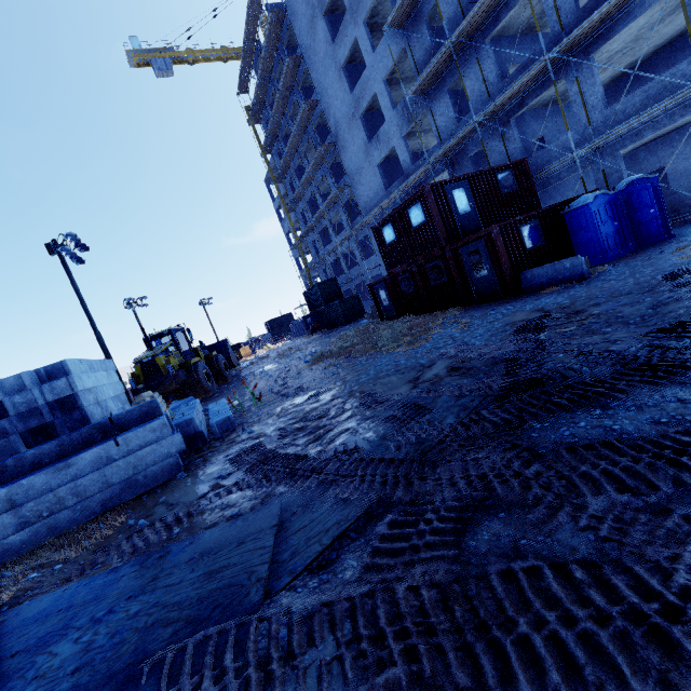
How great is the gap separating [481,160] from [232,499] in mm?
25365

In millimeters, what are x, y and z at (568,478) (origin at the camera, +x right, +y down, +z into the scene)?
(1821, 1089, 2822)

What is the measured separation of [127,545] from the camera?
459cm

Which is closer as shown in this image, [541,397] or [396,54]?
[541,397]

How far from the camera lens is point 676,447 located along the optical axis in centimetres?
272

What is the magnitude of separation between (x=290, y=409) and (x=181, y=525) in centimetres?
408

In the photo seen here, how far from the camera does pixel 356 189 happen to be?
32375 mm

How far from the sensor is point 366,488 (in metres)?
3.68

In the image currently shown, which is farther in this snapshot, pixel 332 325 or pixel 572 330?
pixel 332 325

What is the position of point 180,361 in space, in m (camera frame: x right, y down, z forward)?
(-8.73, 0.83, 18.31)

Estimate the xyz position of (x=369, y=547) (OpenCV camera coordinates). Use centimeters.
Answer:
(21, 175, 299)

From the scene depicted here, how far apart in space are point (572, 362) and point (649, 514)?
322 cm

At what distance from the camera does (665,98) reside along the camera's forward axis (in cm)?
1153

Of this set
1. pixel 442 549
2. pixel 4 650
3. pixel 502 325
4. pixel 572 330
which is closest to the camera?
pixel 442 549

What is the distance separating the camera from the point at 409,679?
1.79 metres

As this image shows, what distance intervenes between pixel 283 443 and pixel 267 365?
58.4 ft

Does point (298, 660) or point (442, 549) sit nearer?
point (298, 660)

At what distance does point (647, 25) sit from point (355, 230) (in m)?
22.6

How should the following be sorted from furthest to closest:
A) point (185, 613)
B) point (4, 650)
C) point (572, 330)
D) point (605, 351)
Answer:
point (572, 330)
point (605, 351)
point (4, 650)
point (185, 613)

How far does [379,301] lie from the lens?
20500 mm

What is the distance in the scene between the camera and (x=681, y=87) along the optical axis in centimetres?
1231

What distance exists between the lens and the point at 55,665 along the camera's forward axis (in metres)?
2.80

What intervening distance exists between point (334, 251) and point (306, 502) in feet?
127
